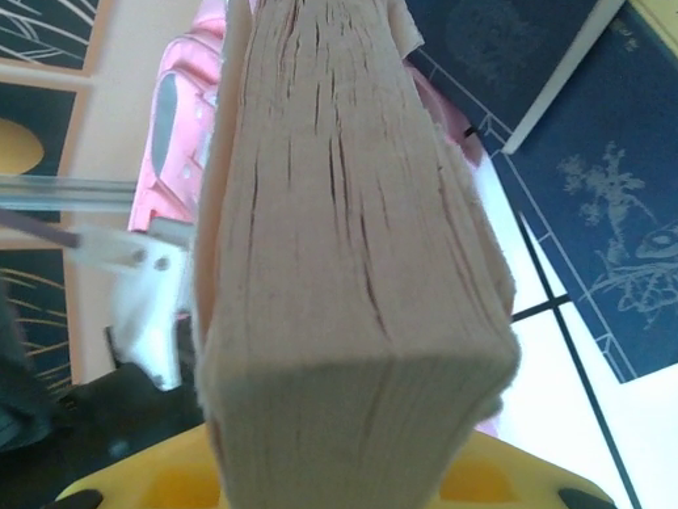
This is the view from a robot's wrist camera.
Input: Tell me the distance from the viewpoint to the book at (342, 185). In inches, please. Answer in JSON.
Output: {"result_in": 2.3}
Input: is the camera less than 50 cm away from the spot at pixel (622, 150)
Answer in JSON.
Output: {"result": true}
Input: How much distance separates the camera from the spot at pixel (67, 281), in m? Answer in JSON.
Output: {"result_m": 0.782}
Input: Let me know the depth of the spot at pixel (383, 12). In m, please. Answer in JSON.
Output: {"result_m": 0.087}
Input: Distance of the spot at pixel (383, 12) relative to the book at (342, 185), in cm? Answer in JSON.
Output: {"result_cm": 4.4}
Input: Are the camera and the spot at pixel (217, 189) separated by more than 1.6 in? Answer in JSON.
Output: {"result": true}
